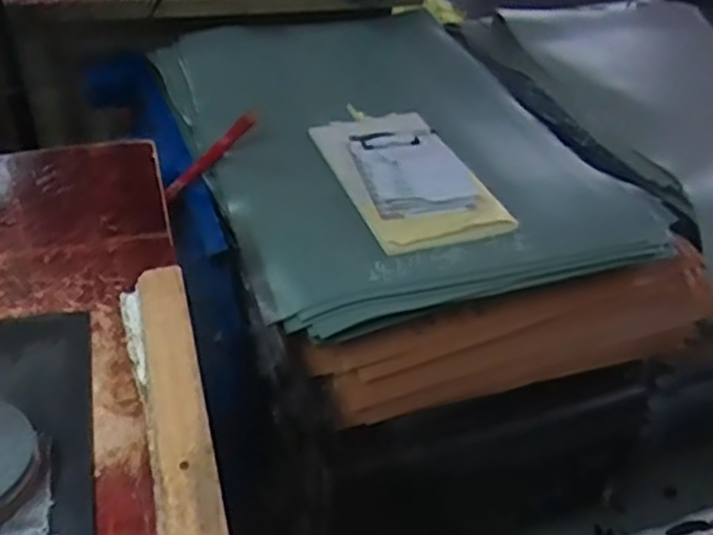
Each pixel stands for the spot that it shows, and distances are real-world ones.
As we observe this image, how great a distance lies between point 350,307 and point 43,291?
449mm

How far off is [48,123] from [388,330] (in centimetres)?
117.7

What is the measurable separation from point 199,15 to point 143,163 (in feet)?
3.422

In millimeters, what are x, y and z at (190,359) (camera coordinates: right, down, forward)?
(-117, 65, 508)

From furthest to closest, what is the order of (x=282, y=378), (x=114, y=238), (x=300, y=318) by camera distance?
(x=282, y=378) → (x=300, y=318) → (x=114, y=238)

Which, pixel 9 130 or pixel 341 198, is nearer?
pixel 341 198

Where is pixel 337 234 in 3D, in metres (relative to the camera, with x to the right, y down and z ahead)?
(-0.028, -0.047, 1.048)

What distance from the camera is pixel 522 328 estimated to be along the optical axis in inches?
41.56

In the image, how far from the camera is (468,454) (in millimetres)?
1313

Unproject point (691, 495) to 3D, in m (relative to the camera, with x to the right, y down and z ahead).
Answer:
(0.709, 0.482, 1.546)

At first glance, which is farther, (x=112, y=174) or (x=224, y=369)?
(x=224, y=369)

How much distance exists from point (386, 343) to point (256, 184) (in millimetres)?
370

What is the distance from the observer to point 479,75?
1.559 metres

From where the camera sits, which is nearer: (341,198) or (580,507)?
(341,198)

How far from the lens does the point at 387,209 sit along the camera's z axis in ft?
3.551

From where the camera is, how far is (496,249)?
1030mm

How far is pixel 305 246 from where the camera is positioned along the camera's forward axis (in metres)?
1.062

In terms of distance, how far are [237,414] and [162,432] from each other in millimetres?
898

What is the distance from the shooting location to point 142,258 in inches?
23.66

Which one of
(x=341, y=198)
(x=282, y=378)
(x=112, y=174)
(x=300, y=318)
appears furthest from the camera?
(x=341, y=198)

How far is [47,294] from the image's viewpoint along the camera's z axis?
0.570 meters

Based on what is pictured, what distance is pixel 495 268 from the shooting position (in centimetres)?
101.4

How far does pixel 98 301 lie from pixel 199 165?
71.2 centimetres
